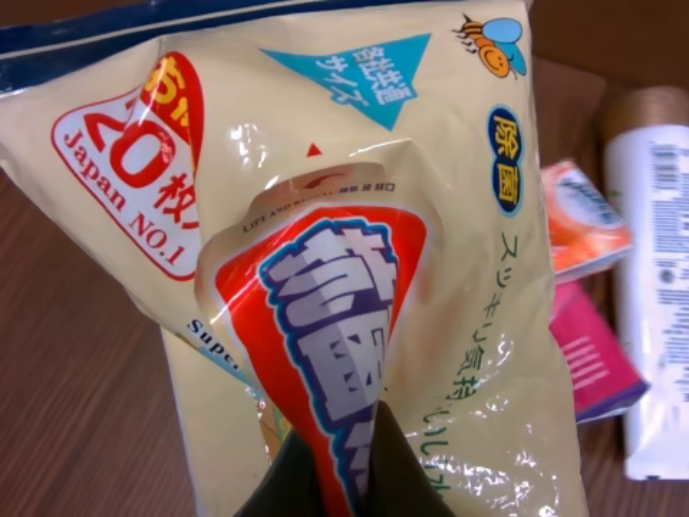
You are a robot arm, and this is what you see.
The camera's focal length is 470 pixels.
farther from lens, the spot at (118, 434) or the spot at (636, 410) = The spot at (118, 434)
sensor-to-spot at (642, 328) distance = 24.3 cm
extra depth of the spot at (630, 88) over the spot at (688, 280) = 8.0 cm
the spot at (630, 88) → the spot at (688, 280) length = 15.6 cm
